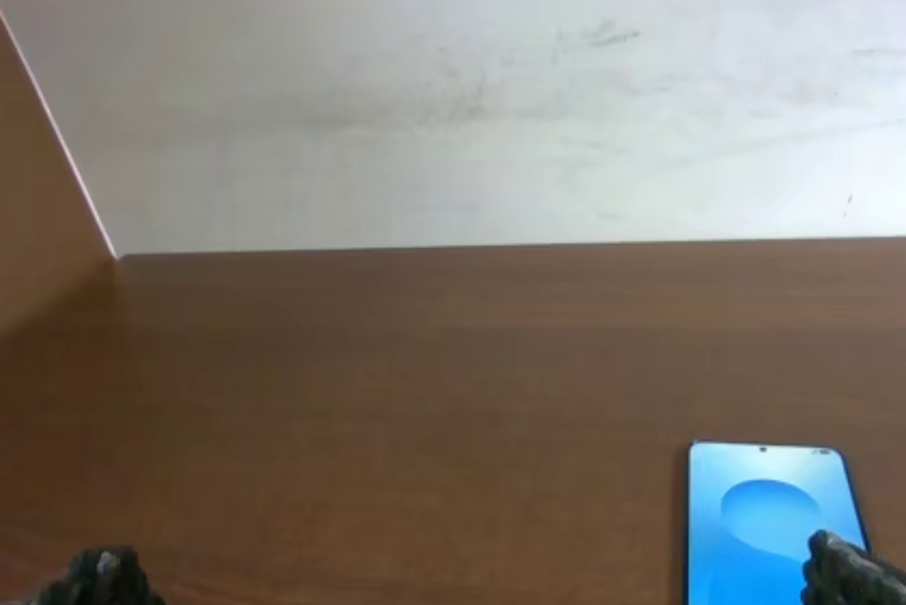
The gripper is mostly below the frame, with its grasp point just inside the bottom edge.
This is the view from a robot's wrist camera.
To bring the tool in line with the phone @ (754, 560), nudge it right.
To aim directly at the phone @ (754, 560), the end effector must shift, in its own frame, down.
